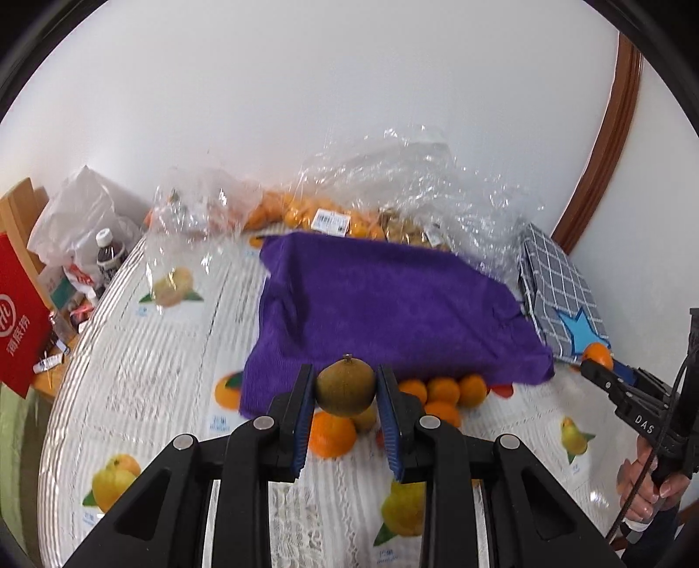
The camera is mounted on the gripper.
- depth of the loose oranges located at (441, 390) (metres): 0.230
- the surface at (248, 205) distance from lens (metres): 0.362
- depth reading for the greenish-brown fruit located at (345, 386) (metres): 0.105
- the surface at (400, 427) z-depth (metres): 0.076
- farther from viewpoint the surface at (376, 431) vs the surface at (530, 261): surface at (530, 261)
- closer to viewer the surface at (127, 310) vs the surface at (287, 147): surface at (127, 310)
